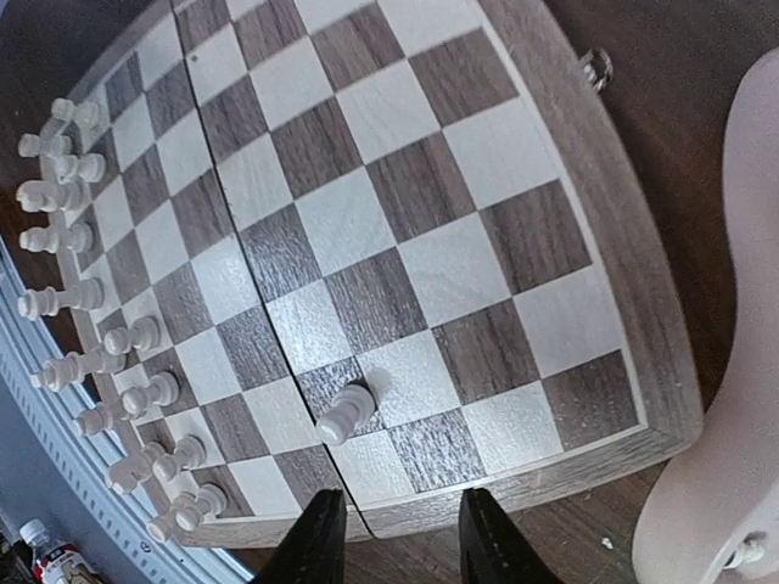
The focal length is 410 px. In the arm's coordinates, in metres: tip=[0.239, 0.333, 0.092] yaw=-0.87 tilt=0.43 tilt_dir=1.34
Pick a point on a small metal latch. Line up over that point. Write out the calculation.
Small metal latch: at (597, 63)
Spot straight below the gripper: (440, 427)
Error right in the image ~ 0.060 m
Error up in the image ~ 0.134 m
Image right, in the arm's axes = (cos(yaw), sin(yaw)) = (cos(-0.87), sin(-0.87)) = (0.645, -0.764)
Image up, in the arm's axes = (-sin(yaw), cos(yaw)) = (0.764, 0.645)
Move = error right * image right + error up * image up = 0.060 * (0.645, -0.764) + 0.134 * (0.764, 0.645) = (0.141, 0.041) m
Target = tip + move = (0.239, 0.333) + (0.141, 0.041) = (0.380, 0.374) m
Distance to move = sqrt(0.141**2 + 0.041**2) = 0.147 m
Lined up before moving (within 0.02 m)? 0.147 >= 0.02, so no
